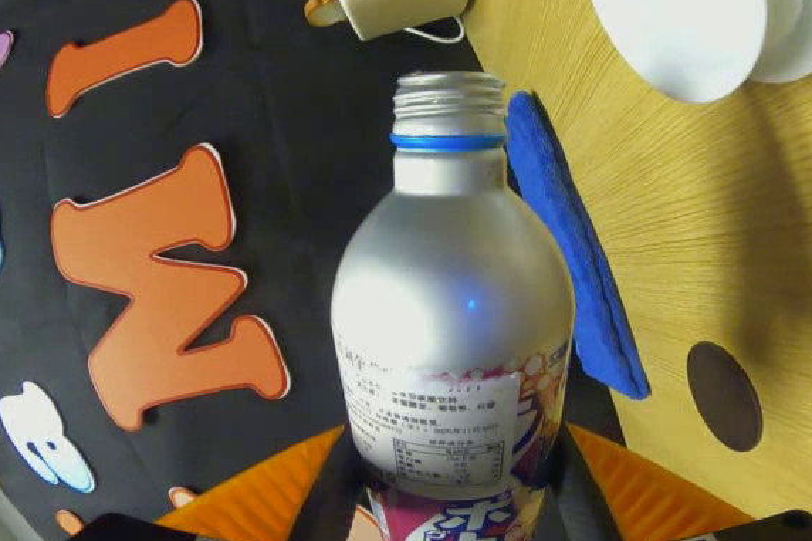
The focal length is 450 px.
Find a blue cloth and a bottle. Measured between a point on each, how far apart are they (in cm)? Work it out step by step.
Blue cloth: at (538, 162), depth ≈ 40.3 cm
Bottle: at (450, 283), depth ≈ 9.2 cm
Offset across the image ≈ 12.9 cm
Depth offset = 40.3 − 9.2 = 31.1 cm
Straight-line distance = √(offset across the image² + depth offset²) = √(12.9² + 31.1²) = 33.7 cm
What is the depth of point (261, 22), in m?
0.507
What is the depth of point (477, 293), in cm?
9.2
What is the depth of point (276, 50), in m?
0.529
